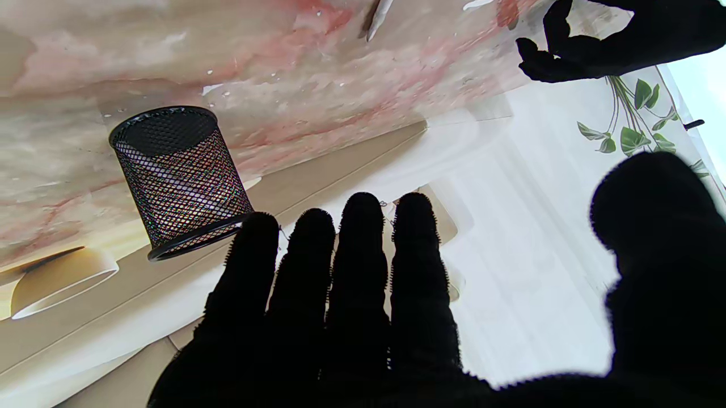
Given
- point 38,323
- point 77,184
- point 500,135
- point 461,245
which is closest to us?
point 77,184

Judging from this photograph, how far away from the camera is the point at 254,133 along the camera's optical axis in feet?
1.137

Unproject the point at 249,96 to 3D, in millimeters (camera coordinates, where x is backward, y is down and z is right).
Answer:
(-264, -91, -88)

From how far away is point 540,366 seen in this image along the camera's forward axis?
595 millimetres

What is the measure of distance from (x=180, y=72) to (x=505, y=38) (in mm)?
376

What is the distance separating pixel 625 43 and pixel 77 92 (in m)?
0.448

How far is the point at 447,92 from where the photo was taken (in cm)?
52.0

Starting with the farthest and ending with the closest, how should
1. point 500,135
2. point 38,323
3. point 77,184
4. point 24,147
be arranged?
point 500,135, point 38,323, point 77,184, point 24,147

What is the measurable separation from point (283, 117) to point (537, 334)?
63.4cm

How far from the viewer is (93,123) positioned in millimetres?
208

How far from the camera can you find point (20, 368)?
14.59 inches

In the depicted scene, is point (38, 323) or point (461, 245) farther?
point (461, 245)

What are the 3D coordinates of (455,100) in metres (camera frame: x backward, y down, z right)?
(-0.584, -0.194, 0.193)

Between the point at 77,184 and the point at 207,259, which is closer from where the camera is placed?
the point at 77,184

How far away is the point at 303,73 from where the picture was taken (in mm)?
268

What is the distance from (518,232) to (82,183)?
724mm

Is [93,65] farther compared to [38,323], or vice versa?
[38,323]

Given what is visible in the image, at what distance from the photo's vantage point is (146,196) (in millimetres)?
228

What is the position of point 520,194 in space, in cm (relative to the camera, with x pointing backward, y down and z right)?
(-69.9, -1.8, 38.0)

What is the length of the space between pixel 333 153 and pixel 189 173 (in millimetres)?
374

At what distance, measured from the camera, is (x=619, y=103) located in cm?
82.7

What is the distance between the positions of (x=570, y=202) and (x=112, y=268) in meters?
0.916

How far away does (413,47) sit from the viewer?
30.9cm
